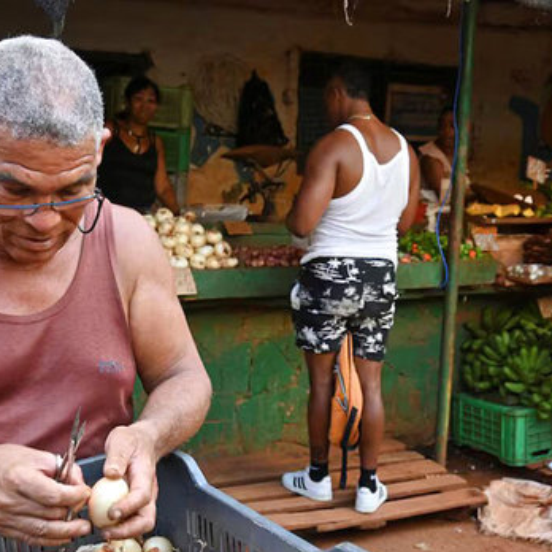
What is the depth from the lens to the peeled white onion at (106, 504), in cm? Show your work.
Edge pixels: (119, 478), (95, 527)
Actual size across the view ~ 10.0 cm
Apparent size = sqrt((119 - 95)**2 + (527 - 478)**2) = 55 px
Focal length ~ 870 px
Depth = focal length * actual size / apparent size = 870 * 10.0 / 55 = 158.2 cm
